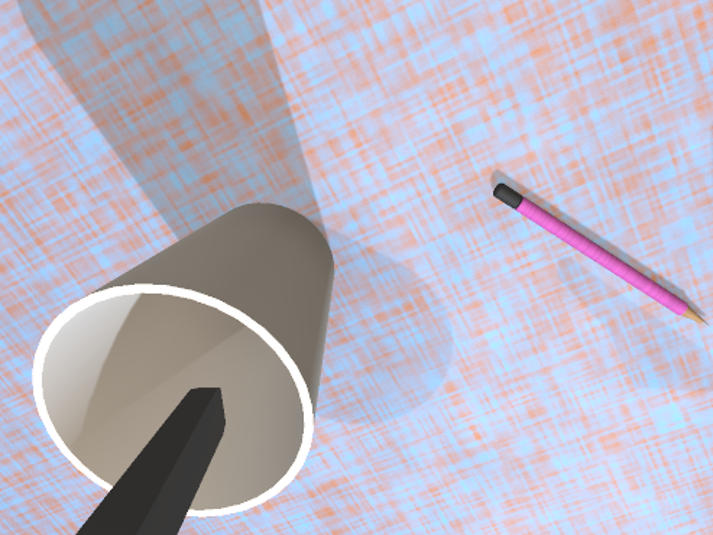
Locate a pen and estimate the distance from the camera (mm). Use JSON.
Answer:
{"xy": [595, 252], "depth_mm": 287}

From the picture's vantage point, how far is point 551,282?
0.30 m

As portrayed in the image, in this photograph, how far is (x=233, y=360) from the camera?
30.4cm

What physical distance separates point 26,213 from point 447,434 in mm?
236

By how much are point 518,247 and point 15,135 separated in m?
0.23

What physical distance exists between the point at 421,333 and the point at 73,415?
158 millimetres

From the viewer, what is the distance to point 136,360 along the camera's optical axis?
0.885ft

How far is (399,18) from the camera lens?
0.27 meters

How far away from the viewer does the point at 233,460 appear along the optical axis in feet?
0.83

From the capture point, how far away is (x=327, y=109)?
0.29 m

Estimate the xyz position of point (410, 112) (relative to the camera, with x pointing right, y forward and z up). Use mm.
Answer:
(24, 281, 67)

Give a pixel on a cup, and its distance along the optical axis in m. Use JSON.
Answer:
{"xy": [185, 344], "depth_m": 0.296}

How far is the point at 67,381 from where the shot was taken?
0.769 ft

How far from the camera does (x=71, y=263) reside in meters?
0.34

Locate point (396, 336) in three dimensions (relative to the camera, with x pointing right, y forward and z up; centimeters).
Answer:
(2.1, 32.8, -3.5)
